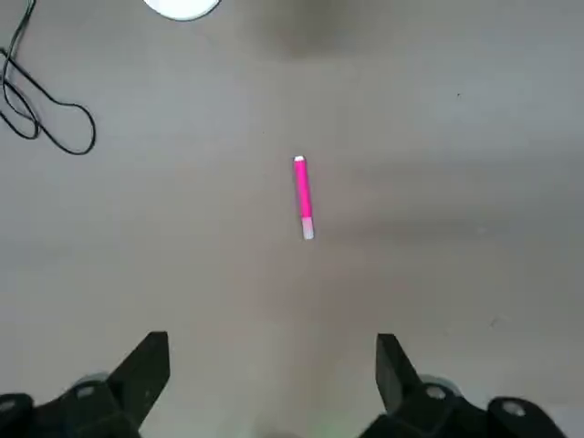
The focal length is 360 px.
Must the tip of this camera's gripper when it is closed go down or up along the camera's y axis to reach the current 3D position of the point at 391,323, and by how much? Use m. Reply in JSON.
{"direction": "down", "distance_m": 0.124}

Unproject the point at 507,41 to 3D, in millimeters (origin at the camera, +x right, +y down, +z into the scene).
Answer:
(315, -269, 516)

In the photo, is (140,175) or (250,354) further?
(250,354)

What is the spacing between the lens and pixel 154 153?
1.817 feet

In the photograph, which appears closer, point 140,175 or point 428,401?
point 428,401

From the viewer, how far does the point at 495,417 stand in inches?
3.48

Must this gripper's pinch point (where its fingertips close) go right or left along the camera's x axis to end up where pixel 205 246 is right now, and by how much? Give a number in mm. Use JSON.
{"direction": "left", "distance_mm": 138}

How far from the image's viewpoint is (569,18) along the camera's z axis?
20.03 inches

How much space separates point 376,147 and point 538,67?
0.265m

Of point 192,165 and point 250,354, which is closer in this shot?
point 192,165

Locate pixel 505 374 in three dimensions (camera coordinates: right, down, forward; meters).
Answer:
(0.392, 0.278, 0.647)

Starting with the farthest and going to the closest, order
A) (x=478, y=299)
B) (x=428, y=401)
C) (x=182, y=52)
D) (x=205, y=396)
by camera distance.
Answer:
(x=205, y=396) → (x=478, y=299) → (x=182, y=52) → (x=428, y=401)

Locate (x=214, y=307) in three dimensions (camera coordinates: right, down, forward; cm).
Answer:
(-13.7, 14.6, 61.5)

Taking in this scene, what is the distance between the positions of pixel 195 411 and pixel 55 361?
0.893 feet

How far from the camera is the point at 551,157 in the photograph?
1.821 ft

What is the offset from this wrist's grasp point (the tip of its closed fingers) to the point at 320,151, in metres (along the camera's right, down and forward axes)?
(0.050, -0.163, 0.396)

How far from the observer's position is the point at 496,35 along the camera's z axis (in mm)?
514

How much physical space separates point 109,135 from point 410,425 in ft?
1.943

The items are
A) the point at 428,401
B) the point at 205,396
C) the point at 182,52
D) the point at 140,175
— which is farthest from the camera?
the point at 205,396

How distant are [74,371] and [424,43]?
2.668 feet

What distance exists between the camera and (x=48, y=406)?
10.0 cm

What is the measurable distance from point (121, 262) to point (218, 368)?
25.5 centimetres

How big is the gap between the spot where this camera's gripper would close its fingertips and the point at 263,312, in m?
0.474

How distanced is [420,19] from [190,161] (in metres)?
0.402

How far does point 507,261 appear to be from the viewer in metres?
0.595

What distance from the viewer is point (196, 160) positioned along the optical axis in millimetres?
556

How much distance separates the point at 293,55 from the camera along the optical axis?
52.0cm
